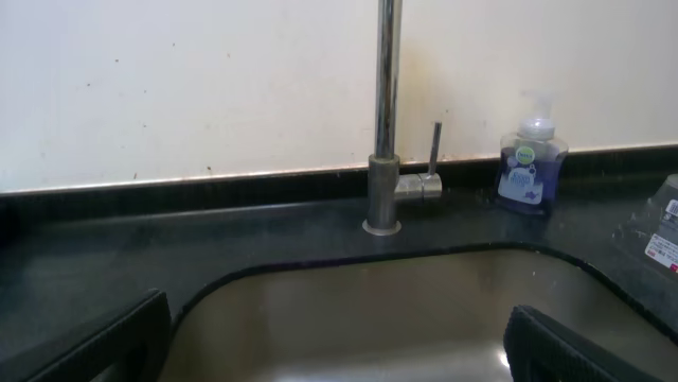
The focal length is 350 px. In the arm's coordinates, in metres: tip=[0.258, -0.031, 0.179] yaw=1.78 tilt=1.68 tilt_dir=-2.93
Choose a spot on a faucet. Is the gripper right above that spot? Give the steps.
Faucet: pixel (387, 117)
Going straight down, the gripper lands: below the picture
Gap right in the picture: about 0.026 m
Gap up in the picture: about 0.267 m
Picture right, in the arm's axes = (cos(yaw), sin(yaw)) = (cos(1.78), sin(1.78)) = (-0.208, 0.978)
Picture up, in the arm's axes = (-sin(yaw), cos(yaw)) = (-0.978, -0.208)
Move = gap right * picture right + gap up * picture up = 0.026 * (-0.208, 0.978) + 0.267 * (-0.978, -0.208) = (-0.267, -0.030) m
New position = tip + move = (0.258, -0.031) + (-0.267, -0.030) = (-0.009, -0.061) m
Distance to move = sqrt((-0.267)^2 + (-0.030)^2) = 0.269 m
Lined up (within 0.02 m)? 0.269 >= 0.02, so no
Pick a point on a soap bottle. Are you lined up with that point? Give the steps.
Soap bottle: pixel (530, 171)
Going straight down, the gripper lands: below the picture
Gap right in the picture: about 0.184 m
Gap up in the picture: about 0.291 m
Picture right, in the arm's axes = (cos(yaw), sin(yaw)) = (cos(1.78), sin(1.78)) = (-0.208, 0.978)
Picture up, in the arm's axes = (-sin(yaw), cos(yaw)) = (-0.978, -0.208)
Move = gap right * picture right + gap up * picture up = 0.184 * (-0.208, 0.978) + 0.291 * (-0.978, -0.208) = (-0.323, 0.119) m
New position = tip + move = (0.258, -0.031) + (-0.323, 0.119) = (-0.065, 0.088) m
Distance to move = sqrt((-0.323)^2 + 0.119^2) = 0.344 m
Lined up (within 0.02 m)? 0.344 >= 0.02, so no
